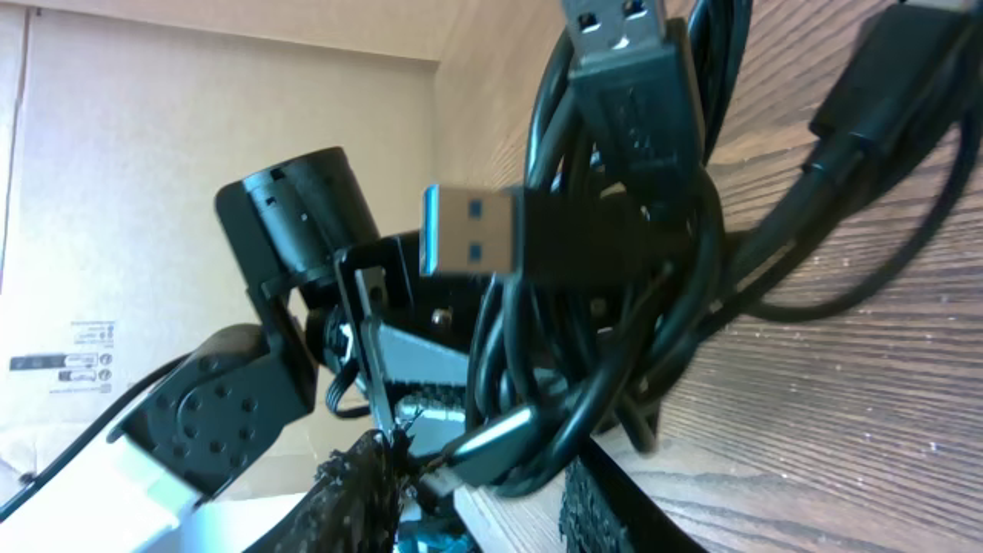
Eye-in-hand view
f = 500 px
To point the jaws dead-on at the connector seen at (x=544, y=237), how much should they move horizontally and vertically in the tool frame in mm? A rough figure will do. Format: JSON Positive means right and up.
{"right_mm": 10, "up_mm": 42}

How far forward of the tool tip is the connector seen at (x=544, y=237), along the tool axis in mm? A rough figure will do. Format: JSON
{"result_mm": 5}

